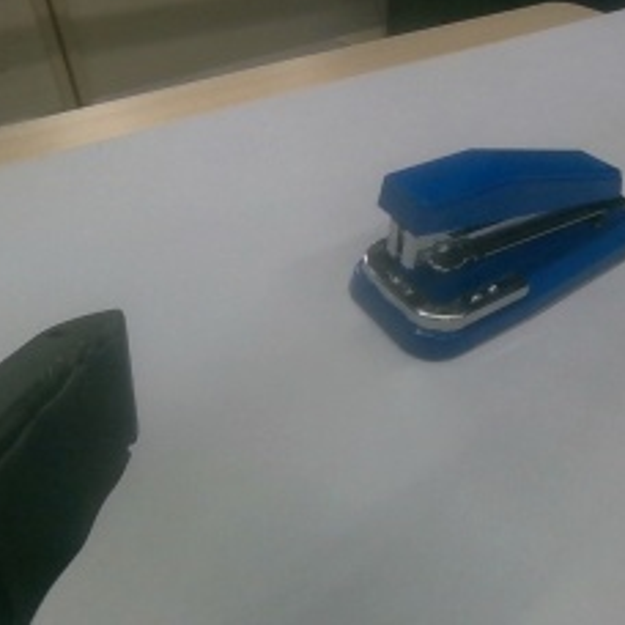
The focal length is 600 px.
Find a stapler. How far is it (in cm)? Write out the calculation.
Position in the image: (516, 223)
Opposite edges: (357, 304), (602, 162)
Apparent size = sqrt((602 - 357)**2 + (304 - 162)**2) = 283 px
Actual size ~ 11.6 cm
Depth = focal length * actual size / apparent size = 600 * 11.6 / 283 = 24.6 cm
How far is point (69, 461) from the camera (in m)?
0.07
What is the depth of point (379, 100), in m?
0.38
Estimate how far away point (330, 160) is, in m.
0.32
